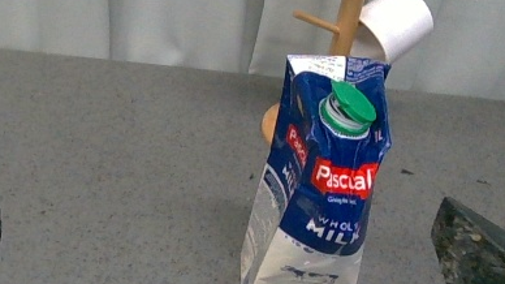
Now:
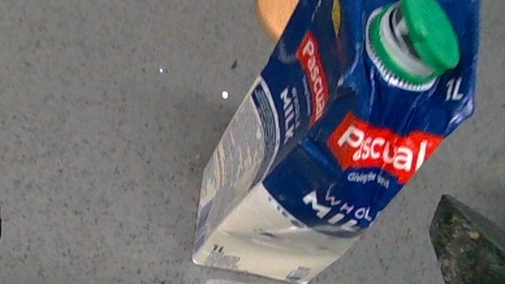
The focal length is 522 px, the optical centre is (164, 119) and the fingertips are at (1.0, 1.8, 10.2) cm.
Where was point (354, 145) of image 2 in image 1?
[325, 176]
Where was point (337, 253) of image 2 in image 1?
[349, 283]
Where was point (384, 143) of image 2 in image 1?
[347, 178]
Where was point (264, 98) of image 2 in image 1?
[272, 177]
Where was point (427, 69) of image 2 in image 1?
[358, 124]
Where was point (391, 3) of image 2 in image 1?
[330, 93]
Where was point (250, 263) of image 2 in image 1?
out of view
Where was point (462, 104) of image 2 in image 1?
[383, 142]
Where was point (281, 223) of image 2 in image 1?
[298, 254]
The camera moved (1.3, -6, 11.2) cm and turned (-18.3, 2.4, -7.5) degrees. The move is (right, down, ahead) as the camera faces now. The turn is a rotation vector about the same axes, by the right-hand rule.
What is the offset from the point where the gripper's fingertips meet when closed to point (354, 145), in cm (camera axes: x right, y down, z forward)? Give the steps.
In image 1: (325, 176)
Lens distortion: small
Corrected for the turn = (325, 176) rotated by (18.3, -2.4, 7.5) degrees = (305, 28)
Shift in y = 28 - 145 = -117 px
Pixels from centre = 28 - 119 = -91 px
Depth = (focal length * move down - pixels from centre * move ahead) / shift = (522 * (-6) - (-91) * 11.2) / (-117) = (-3132 - (-1019.2)) / (-117) = -2112.8 / (-117) = 18.1 cm
Right of the camera = (x - centre x) * depth / focal length = (354 - 164) * 18.1 / 522 = 6.6 cm
Down from the camera = (y - centre y) * depth / focal length = (145 - 119) * 18.1 / 522 = 0.9 cm
From the fingertips = (right, down, depth) - fingertips = (6.6, 0.9, 18.1) - (1.0, 1.8, 10.2) = (5.6, -0.9, 7.9) cm
Would the fingertips close on that exact spot? no
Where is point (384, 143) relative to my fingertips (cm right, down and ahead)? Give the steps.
In image 1: (347, 178)
Lens distortion: small
Corrected for the turn = (347, 178) rotated by (18.3, -2.4, 7.5) degrees = (326, 32)
Shift in y = 32 - 143 = -111 px
Pixels from centre = 32 - 119 = -87 px
Depth = (focal length * move down - pixels from centre * move ahead) / shift = (522 * (-6) - (-87) * 11.2) / (-111) = (-3132 - (-974.4)) / (-111) = -2157.6 / (-111) = 19.4 cm
Right of the camera = (x - centre x) * depth / focal length = (384 - 164) * 19.4 / 522 = 8.2 cm
Down from the camera = (y - centre y) * depth / focal length = (143 - 119) * 19.4 / 522 = 0.9 cm
From the fingertips = (right, down, depth) - fingertips = (8.2, 0.9, 19.4) - (1.0, 1.8, 10.2) = (7.2, -0.9, 9.2) cm
Would the fingertips close on that exact spot? no
